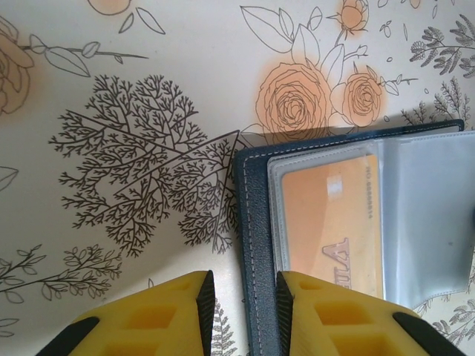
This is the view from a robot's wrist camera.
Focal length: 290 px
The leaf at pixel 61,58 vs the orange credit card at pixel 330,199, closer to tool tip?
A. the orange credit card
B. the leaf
A.
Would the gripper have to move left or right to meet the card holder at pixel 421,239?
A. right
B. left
A.
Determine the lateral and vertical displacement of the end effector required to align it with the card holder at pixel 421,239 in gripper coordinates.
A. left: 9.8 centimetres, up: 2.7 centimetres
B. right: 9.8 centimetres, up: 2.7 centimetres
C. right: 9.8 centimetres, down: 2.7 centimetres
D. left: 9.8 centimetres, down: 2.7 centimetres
C.
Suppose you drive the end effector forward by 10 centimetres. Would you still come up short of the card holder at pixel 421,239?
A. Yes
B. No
B.
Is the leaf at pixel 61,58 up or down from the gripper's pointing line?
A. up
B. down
A.
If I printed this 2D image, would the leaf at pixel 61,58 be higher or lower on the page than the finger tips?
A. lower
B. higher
B.
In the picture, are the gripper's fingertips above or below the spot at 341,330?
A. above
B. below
A.
